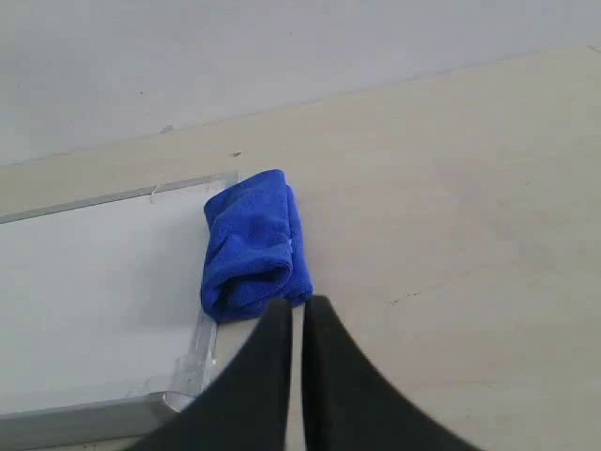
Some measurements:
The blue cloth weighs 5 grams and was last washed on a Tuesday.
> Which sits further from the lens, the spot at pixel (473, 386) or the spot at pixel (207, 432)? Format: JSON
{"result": "spot at pixel (473, 386)"}
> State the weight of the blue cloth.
5 grams
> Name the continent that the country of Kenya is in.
Africa
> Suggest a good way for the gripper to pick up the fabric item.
Pinch a raised fold and lift gently
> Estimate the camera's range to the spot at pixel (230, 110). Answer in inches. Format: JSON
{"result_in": 26.5}
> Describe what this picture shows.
A folded dark blue cloth lies on a pale tabletop, partly over the edge of a flat white object with a grey border, with dark gripper fingers at the bottom of the view.
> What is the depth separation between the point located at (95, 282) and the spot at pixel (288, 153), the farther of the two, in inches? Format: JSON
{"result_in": 5.0}
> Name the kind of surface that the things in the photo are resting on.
A pale, wood-toned tabletop
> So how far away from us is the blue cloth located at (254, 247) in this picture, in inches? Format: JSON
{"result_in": 15.1}
